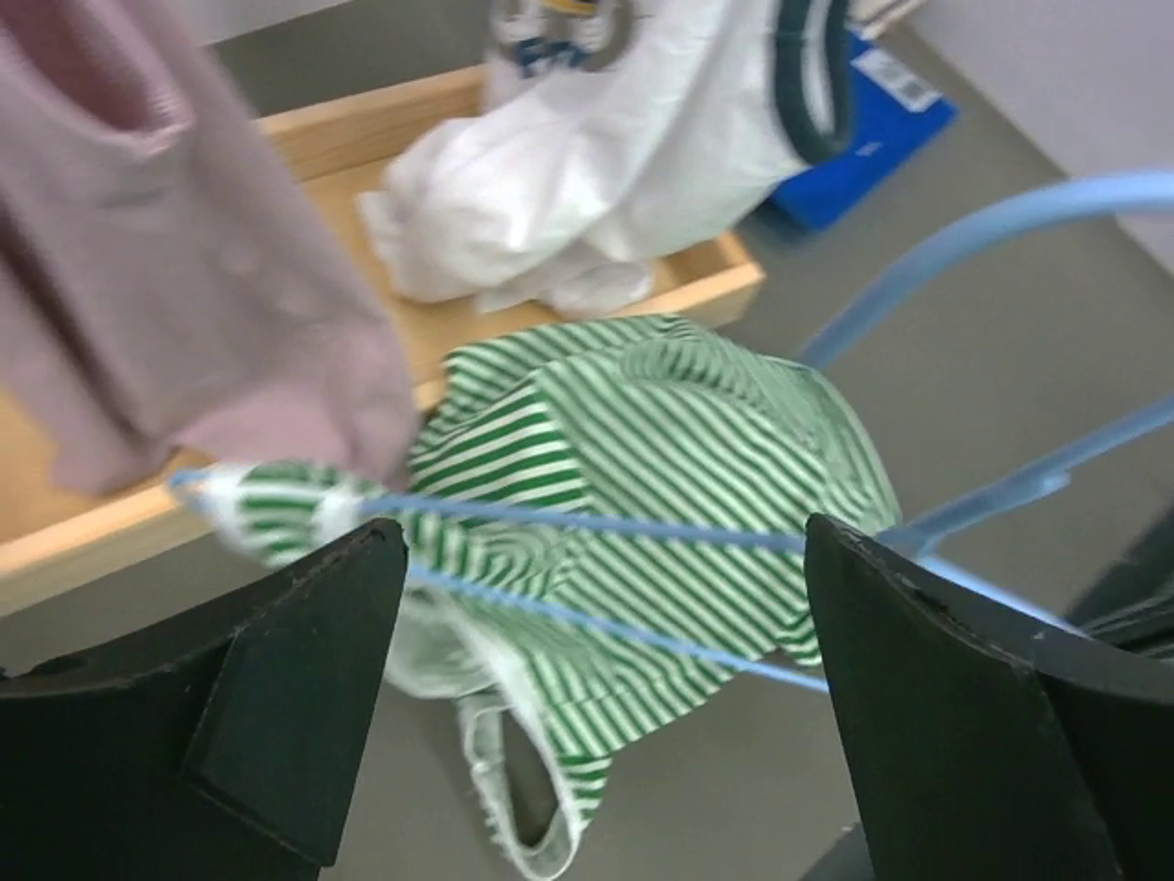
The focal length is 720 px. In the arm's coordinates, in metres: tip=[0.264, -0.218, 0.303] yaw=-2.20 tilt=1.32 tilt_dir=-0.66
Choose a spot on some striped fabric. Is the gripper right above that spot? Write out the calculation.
Striped fabric: pixel (633, 417)
Where the gripper would land: (541, 672)
Gap right in the image: about 0.041 m
Gap up in the image: about 0.122 m
Image right, in the arm's axes = (cos(yaw), sin(yaw)) = (cos(-2.20), sin(-2.20)) = (-0.589, -0.808)
Image up, in the arm's axes = (-sin(yaw), cos(yaw)) = (0.808, -0.589)
Move = gap right * image right + gap up * image up = 0.041 * (-0.589, -0.808) + 0.122 * (0.808, -0.589) = (0.074, -0.105) m
Target = tip + move = (0.264, -0.218) + (0.074, -0.105) = (0.338, -0.323) m
Length of the move = sqrt(0.074^2 + (-0.105)^2) = 0.128 m
Lined up (within 0.02 m)? 0.128 >= 0.02, so no
